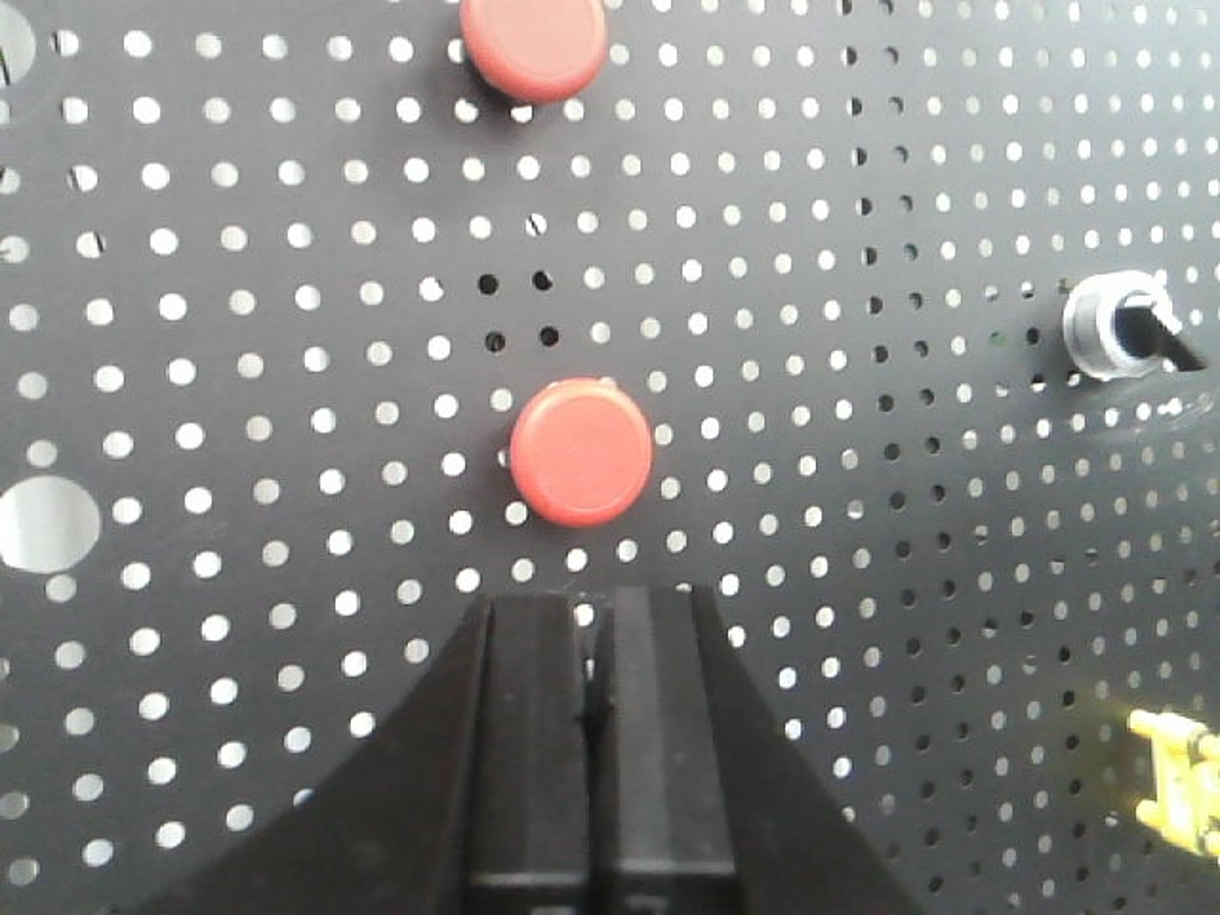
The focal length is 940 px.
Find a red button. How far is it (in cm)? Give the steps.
Position in the image: (580, 450)
Edges: (581, 378), (581, 527)
Apparent span = 527 - 378 = 149 px
Physical span ~ 3.9 cm
Depth = focal length * physical span / apparent span = 940 * 3.9 / 149 = 24.6 cm
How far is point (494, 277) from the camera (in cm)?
25.8
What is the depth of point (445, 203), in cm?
25.1
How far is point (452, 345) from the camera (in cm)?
25.2
